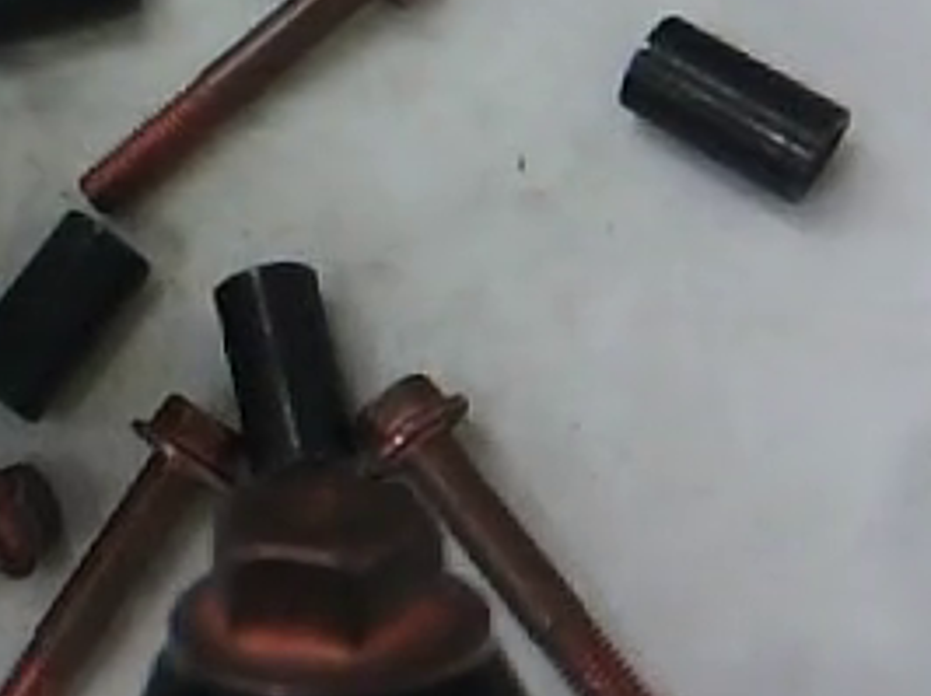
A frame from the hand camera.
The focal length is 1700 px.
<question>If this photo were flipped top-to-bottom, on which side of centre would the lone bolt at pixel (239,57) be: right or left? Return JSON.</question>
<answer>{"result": "left"}</answer>
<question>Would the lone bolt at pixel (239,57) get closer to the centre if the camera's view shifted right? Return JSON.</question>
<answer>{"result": "no"}</answer>
